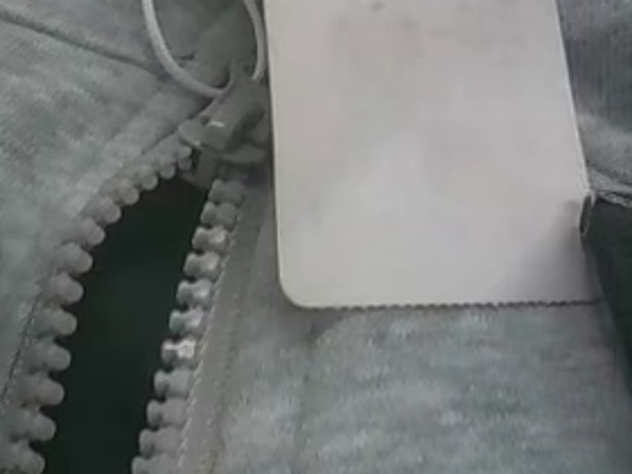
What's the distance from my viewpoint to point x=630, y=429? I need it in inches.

3.7

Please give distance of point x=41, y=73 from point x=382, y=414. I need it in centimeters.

5.7

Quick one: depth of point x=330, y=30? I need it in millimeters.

104

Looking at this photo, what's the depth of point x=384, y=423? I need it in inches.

3.5

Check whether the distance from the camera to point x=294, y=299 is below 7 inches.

yes

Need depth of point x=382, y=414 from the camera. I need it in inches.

3.6

